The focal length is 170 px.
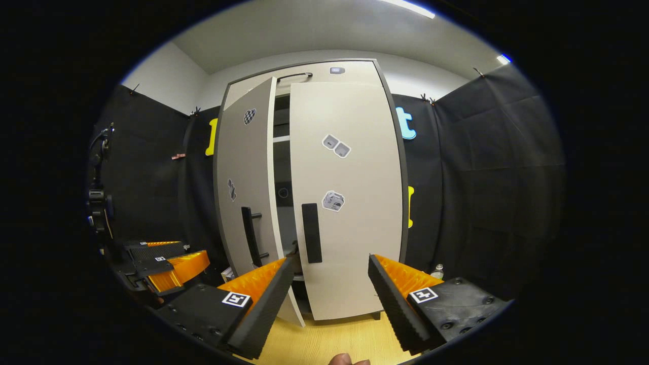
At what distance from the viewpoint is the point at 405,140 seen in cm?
100.9

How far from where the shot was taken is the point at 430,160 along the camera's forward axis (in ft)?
3.33

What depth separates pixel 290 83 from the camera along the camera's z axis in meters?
0.38

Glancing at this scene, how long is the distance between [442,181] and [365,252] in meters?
1.07

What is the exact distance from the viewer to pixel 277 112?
0.51 m

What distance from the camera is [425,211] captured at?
1.01 meters

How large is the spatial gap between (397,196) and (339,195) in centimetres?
14.0

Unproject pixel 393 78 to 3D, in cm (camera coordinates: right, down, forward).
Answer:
(60.5, -108.5, 104.9)

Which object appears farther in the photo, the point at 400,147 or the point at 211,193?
the point at 211,193

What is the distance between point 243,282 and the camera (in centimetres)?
8.5

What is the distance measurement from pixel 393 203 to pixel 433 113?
125.8 cm

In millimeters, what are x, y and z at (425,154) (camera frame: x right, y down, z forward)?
(735, -264, 1013)

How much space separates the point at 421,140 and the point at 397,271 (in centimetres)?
121.8

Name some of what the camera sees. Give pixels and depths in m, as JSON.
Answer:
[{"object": "shelf", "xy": [282, 139], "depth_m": 0.414}, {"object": "bottle", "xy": [437, 271], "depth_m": 0.508}]

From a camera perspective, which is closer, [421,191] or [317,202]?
[317,202]

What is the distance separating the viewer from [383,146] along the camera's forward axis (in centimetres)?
35.8

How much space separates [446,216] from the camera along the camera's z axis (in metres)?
0.97

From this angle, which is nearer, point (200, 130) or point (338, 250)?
point (338, 250)
